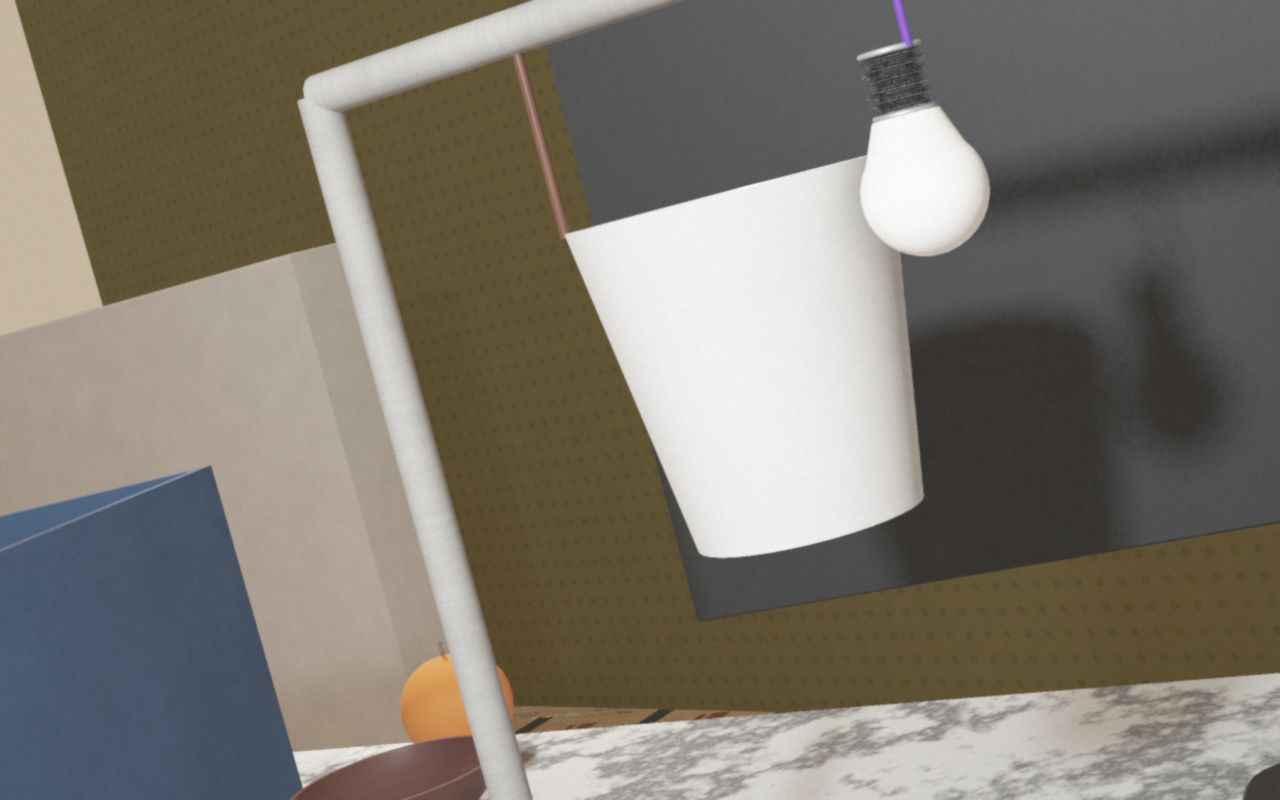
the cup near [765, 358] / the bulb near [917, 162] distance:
6.4 centimetres
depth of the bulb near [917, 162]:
48.7 centimetres
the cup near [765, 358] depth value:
51.3 centimetres
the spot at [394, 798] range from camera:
117.0 centimetres
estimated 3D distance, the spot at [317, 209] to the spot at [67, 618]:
400.8 centimetres
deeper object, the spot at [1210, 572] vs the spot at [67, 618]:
the spot at [1210, 572]
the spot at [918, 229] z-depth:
49.0 centimetres
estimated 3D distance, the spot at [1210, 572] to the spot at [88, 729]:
262.7 centimetres
